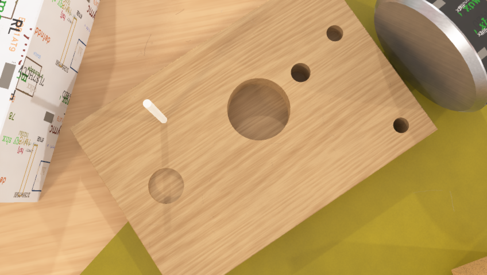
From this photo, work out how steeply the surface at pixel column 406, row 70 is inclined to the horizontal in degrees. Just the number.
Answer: 90
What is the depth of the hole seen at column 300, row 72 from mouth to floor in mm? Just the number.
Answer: 23
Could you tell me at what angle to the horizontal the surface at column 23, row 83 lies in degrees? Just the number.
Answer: 90
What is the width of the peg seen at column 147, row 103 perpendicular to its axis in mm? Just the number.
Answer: 4
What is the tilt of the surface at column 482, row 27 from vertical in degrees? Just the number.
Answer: 79
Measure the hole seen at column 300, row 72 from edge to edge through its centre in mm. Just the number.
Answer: 12
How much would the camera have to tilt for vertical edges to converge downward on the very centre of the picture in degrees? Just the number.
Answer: 7
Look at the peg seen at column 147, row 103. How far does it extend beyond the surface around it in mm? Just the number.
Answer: 53
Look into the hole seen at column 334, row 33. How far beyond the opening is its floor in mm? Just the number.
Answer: 12
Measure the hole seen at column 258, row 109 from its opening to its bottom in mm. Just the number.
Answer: 18
